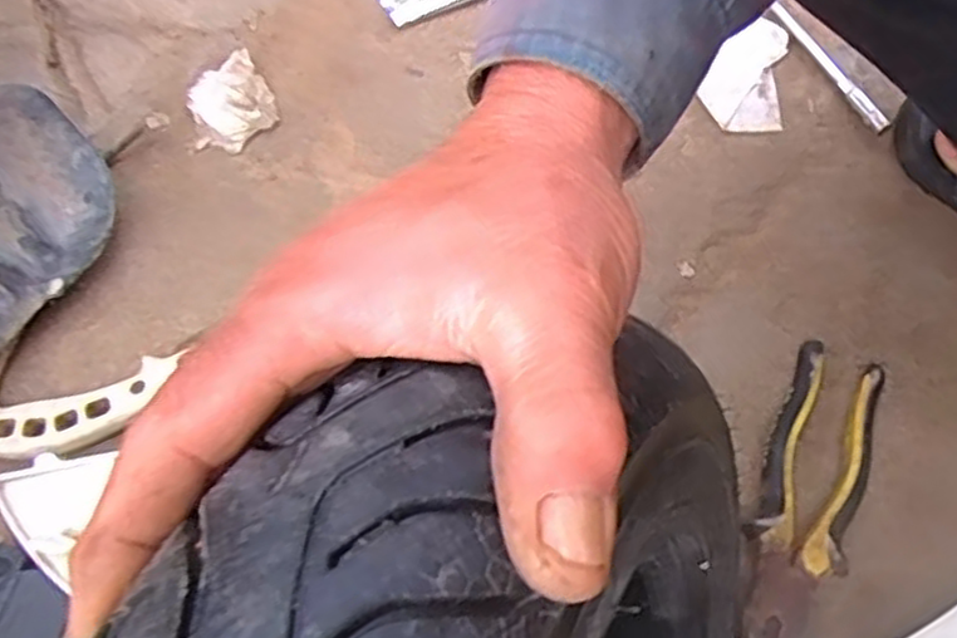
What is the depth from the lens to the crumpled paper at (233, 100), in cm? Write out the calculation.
Opposite edges: (195, 148), (273, 92)
Actual size across the line of sight ≈ 6.8 cm
Apparent size = √((273 - 195)² + (148 - 92)²) = 96 px
Focal length ≈ 850 px
Depth = focal length · actual size / apparent size = 850 · 6.8 / 96 = 60.2 cm
